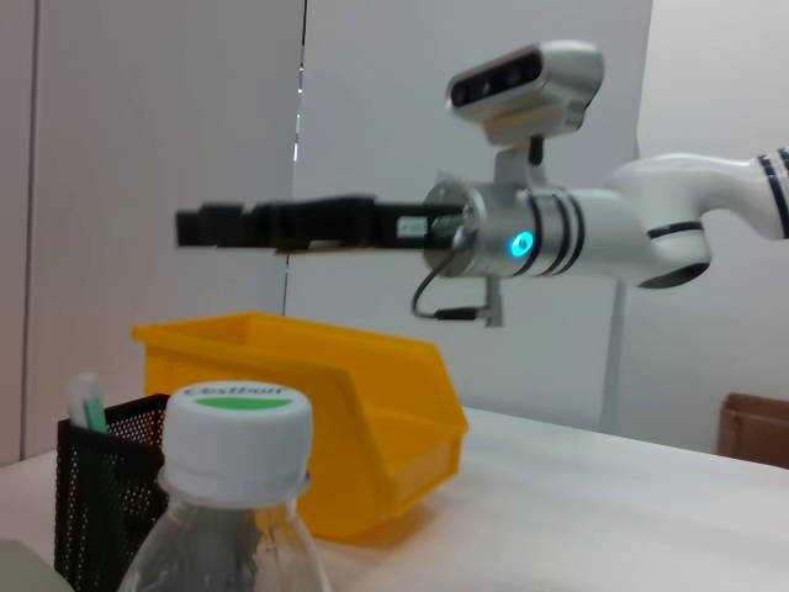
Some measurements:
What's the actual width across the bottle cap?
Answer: around 3.1 centimeters
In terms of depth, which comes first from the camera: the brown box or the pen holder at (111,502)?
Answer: the pen holder
